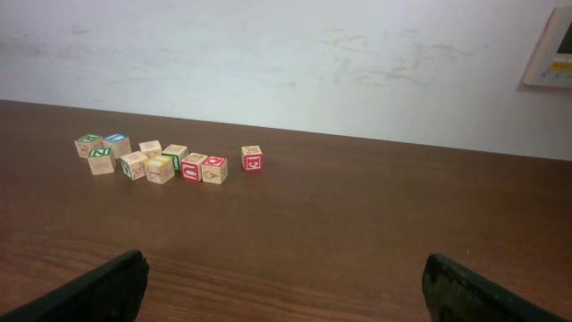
Q1. Identify whether the neighbour cube at (102, 161) is left or right of the gripper in the image.
(A) right (B) left
A1. B

Q2. Would a 60 cm advance of the TCP along its approach vector fall short of the neighbour cube at (102, 161)?
(A) No (B) Yes
A2. A

